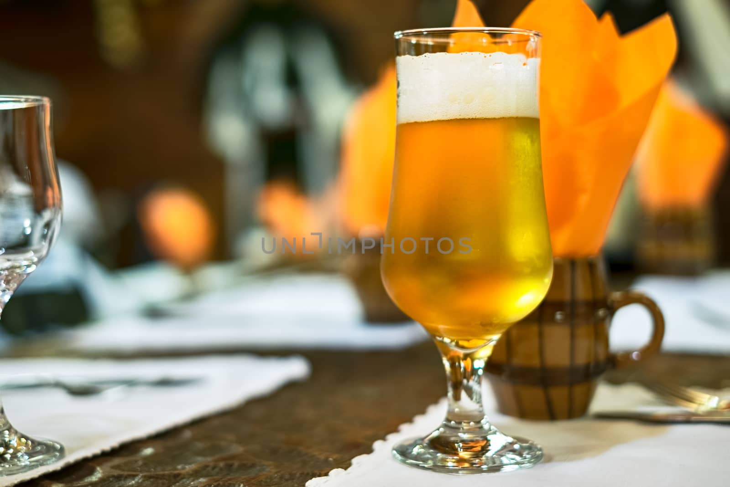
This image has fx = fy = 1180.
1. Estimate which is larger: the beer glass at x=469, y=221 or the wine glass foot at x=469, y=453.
The beer glass is bigger.
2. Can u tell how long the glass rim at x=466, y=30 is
2.5 inches.
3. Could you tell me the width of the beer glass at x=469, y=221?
About 2.7 inches.
